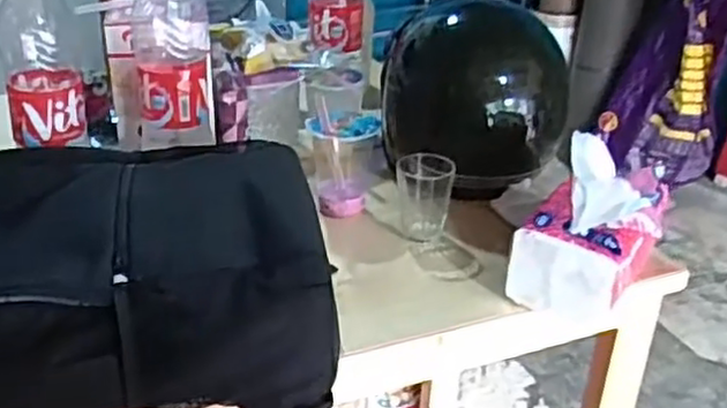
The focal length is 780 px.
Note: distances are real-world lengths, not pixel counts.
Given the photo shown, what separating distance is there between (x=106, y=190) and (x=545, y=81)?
57.5cm

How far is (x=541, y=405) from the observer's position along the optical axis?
71.06 inches

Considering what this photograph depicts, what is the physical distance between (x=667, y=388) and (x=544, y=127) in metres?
1.11

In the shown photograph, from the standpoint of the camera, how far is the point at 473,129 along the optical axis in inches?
40.43

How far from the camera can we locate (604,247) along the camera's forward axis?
768 millimetres

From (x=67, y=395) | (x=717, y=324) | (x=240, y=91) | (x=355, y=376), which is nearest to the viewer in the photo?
(x=67, y=395)

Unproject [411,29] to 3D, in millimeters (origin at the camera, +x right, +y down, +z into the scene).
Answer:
(63, -235, 1063)

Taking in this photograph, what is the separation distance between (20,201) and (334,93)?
0.49 meters

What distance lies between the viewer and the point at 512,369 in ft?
6.35

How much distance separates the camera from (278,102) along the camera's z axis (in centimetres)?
115.4

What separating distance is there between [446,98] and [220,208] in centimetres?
41.6

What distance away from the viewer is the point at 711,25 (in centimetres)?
253.8

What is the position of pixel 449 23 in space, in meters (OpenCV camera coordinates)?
(0.114, -0.242, 1.065)

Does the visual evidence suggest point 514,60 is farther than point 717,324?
No

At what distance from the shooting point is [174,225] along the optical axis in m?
0.69

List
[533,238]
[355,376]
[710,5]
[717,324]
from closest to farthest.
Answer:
[533,238], [355,376], [717,324], [710,5]

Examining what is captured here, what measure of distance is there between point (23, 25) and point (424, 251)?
1.703 ft

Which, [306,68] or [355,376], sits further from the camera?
[355,376]

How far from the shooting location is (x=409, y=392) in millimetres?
1487

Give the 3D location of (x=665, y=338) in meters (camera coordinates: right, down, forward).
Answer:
(0.807, 0.362, 2.151)

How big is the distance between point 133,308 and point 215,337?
76 millimetres

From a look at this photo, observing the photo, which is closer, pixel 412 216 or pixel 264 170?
pixel 264 170

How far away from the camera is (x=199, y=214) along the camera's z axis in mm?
712
